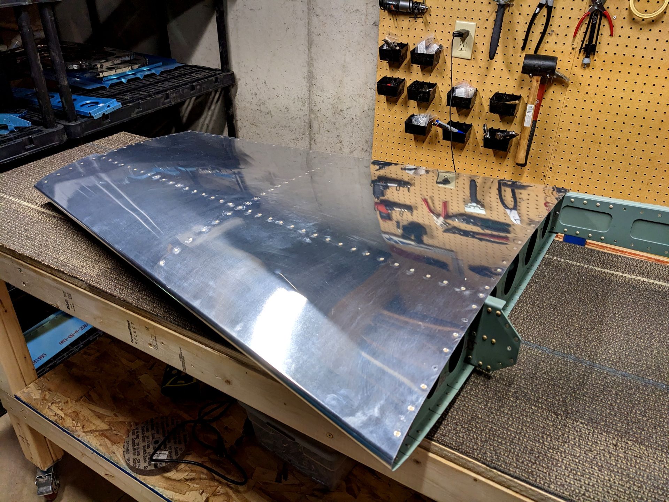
Operator: How wide is the sanding disc at (150, 442), so I know how far to open the claw in metres? Tell me briefly.
Robot: The width across the sanding disc at (150, 442) works out to 0.15 metres.
Operator: The black electrical cord at (450, 104) is how far from the camera in metres? Tell me briefly.
Robot: The black electrical cord at (450, 104) is at a depth of 1.82 metres.
